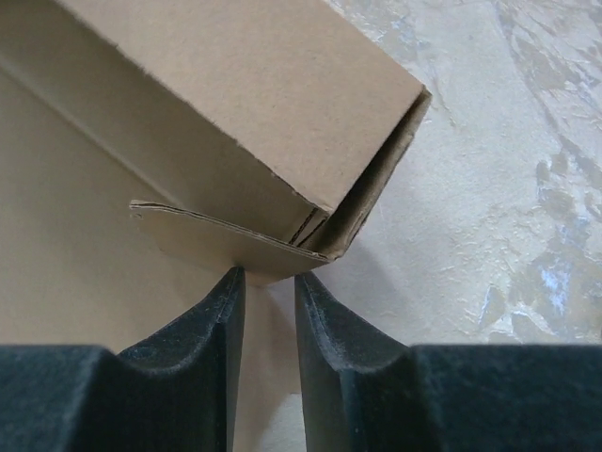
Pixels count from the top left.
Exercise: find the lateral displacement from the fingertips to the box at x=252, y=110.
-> left: 3 mm
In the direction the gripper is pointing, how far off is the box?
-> 6 mm
